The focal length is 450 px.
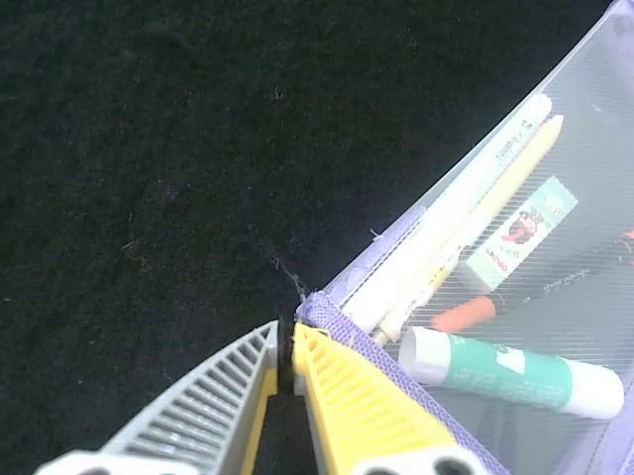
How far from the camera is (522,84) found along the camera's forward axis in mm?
230

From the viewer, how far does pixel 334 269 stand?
190 millimetres

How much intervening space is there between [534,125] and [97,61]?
0.675 feet

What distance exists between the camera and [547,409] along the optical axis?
0.185 metres

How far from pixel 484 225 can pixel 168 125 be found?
0.481 ft

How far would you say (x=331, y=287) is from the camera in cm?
18.4

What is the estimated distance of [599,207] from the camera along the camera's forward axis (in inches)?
8.59

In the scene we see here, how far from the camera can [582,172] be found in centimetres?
22.1

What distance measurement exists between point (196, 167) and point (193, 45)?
0.198 ft

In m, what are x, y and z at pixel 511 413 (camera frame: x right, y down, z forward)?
(0.083, 0.073, 0.183)

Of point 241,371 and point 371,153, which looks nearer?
point 241,371

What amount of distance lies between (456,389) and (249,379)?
110 millimetres

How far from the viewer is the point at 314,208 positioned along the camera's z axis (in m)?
0.195

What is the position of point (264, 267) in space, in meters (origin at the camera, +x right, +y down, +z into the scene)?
(-0.017, 0.014, 0.185)

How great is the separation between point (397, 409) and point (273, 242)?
0.106 meters

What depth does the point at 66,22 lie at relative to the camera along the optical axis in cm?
20.0

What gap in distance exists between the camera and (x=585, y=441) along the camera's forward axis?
7.31 inches

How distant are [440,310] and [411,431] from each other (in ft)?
0.360

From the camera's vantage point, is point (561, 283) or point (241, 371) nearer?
point (241, 371)

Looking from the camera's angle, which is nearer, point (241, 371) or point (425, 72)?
point (241, 371)

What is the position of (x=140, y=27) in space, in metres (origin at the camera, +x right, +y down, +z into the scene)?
(-0.075, -0.093, 0.205)
